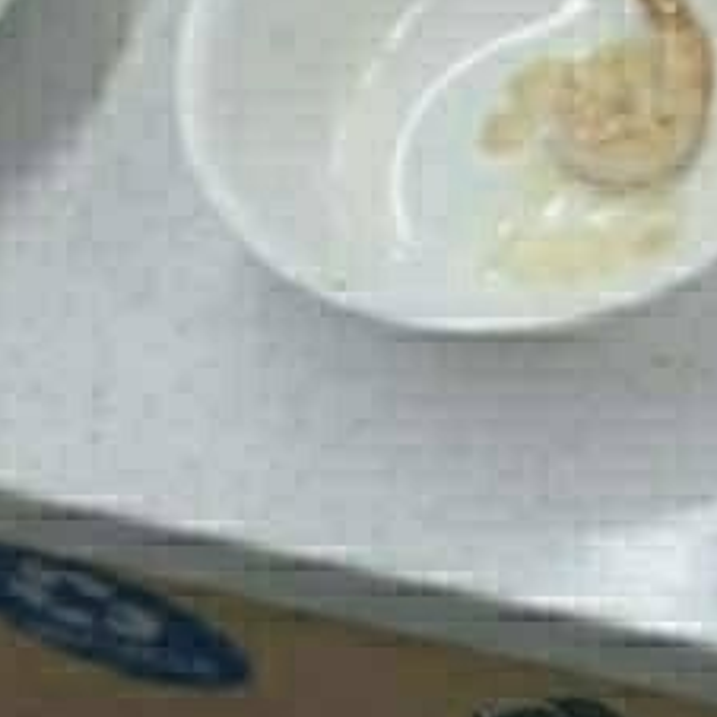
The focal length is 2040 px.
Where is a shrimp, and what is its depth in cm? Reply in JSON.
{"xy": [629, 118], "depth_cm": 43.5}
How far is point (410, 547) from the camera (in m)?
0.425
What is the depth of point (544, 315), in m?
0.405
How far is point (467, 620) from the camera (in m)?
0.434
